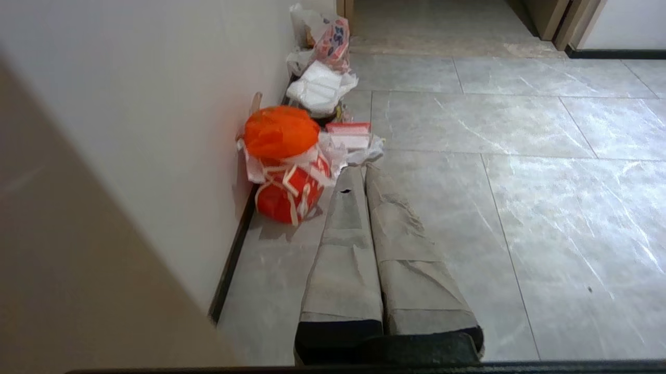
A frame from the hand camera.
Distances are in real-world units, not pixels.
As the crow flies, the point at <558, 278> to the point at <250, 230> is 33.7 in.
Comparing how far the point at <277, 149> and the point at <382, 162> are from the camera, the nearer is the point at <277, 149>.
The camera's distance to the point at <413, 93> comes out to 59.5 in.
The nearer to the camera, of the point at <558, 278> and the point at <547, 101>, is the point at <558, 278>.
